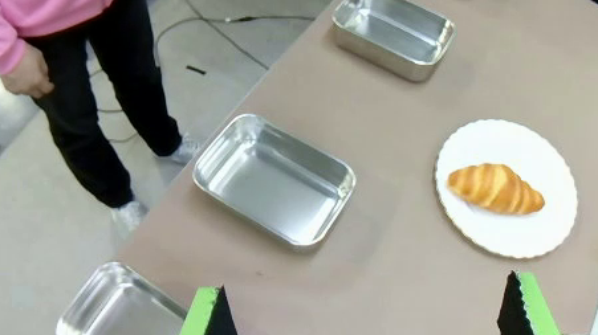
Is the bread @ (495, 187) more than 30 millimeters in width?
Yep.
